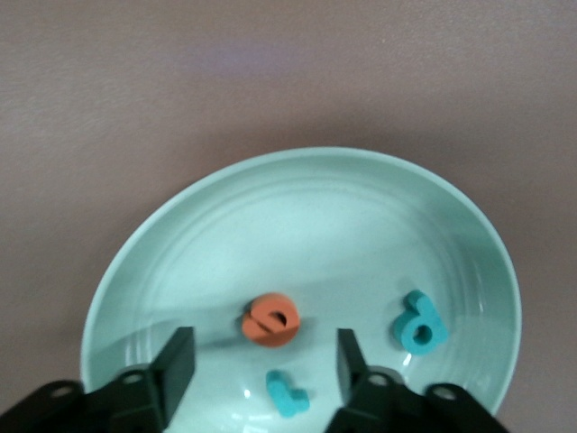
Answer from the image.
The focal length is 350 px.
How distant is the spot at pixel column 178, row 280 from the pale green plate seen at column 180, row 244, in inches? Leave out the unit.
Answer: 0.7
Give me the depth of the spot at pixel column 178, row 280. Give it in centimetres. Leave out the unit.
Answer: 16.0
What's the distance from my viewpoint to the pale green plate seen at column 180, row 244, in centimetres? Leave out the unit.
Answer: 15.3
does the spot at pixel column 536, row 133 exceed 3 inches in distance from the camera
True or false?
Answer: True.
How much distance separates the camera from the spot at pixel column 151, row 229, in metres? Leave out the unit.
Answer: 0.134
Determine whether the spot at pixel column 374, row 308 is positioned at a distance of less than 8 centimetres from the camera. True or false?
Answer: False.
